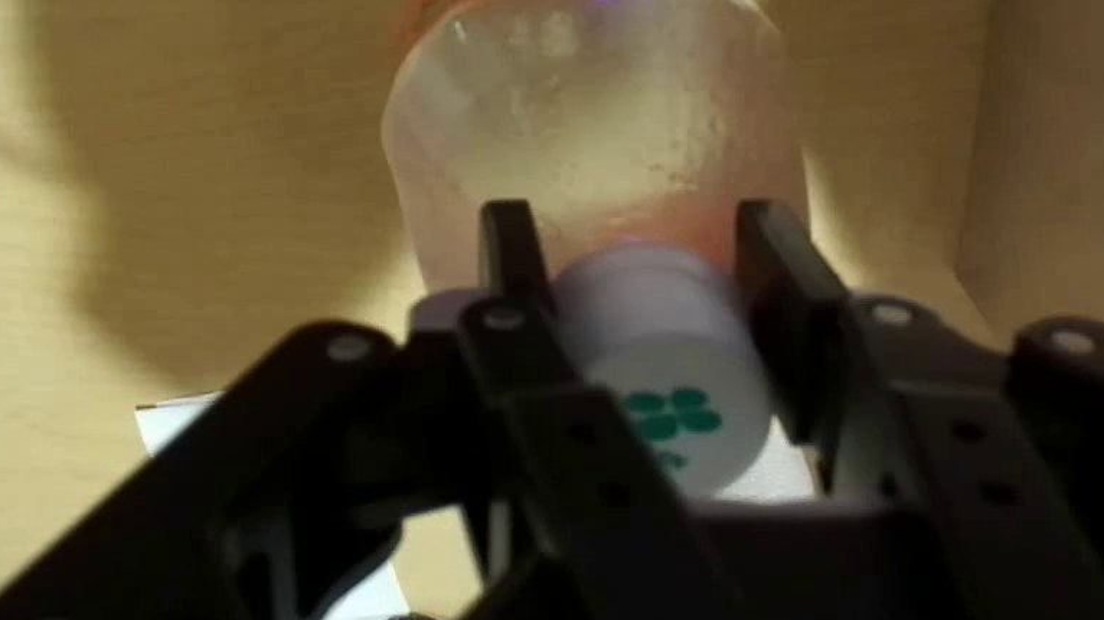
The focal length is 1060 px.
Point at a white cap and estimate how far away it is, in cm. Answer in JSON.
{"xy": [653, 325], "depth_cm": 14.5}
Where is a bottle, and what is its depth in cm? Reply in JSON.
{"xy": [590, 90], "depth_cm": 17.8}
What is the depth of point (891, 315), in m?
0.127
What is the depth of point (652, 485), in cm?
9.1
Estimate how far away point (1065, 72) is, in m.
0.352
